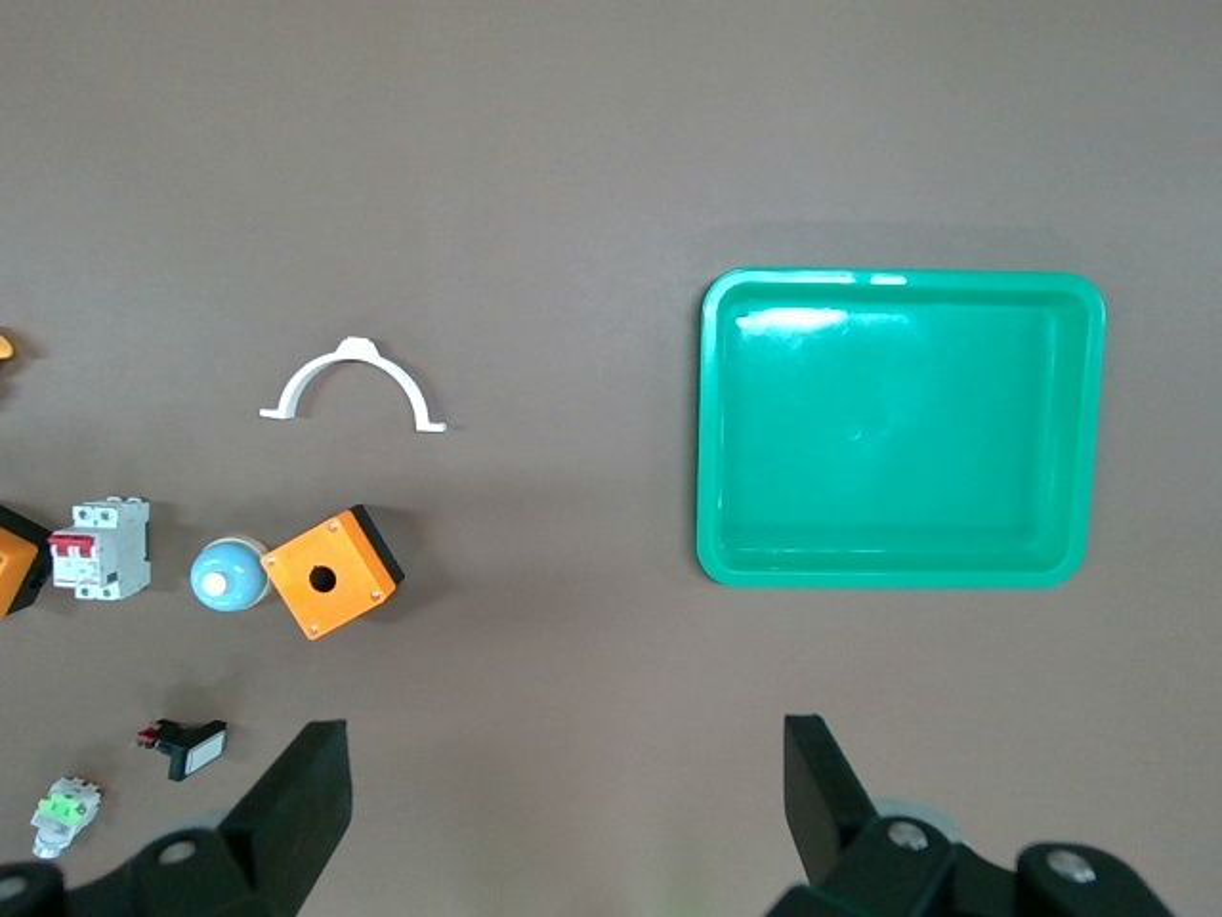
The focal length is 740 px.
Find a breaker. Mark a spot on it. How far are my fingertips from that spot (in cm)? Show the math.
Where the fingertips would meet: at (566, 730), depth ≈ 16.4 cm
Breaker: at (100, 554), depth ≈ 57.0 cm
Ahead = object depth − fingertip depth = 57.0 − 16.4 = 40.6 cm
Right of the fingertips ≈ -39.1 cm
Down from the fingertips ≈ 1.3 cm
Straight-line distance = √(ahead² + right² + down²) = √(40.6² + (-39.1)² + 1.3²) = 56.4 cm
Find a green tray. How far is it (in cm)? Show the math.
Pixel: (898, 419)
Edges: (700, 426), (1095, 431)
Span in pixels = √((1095 − 700)² + (431 − 426)²) = 395 px
Actual span ≈ 32.6 cm
Distance = focal length × actual span ÷ span in pixels = 740 × 32.6 ÷ 395 = 61.1 cm
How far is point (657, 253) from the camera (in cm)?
60.9
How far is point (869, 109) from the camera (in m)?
0.596
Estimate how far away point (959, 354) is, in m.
0.622
